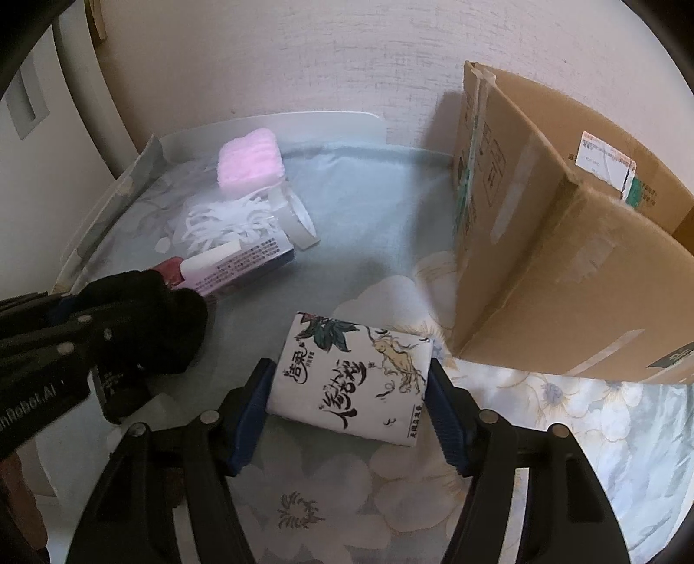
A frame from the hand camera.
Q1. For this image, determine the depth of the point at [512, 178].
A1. The point at [512, 178] sits 6.3 cm from the camera.

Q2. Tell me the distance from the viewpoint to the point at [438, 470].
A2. The distance between the lens and the point at [438, 470] is 9.5 cm.

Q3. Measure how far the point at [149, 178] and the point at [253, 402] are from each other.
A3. The point at [149, 178] and the point at [253, 402] sit about 28.2 cm from each other.

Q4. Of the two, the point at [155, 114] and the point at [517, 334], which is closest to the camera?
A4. The point at [155, 114] and the point at [517, 334] differ in depth, and the closer of them is the point at [517, 334].

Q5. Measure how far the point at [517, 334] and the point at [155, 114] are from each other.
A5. distance from the point at [517, 334] to the point at [155, 114] is roughly 36.8 cm

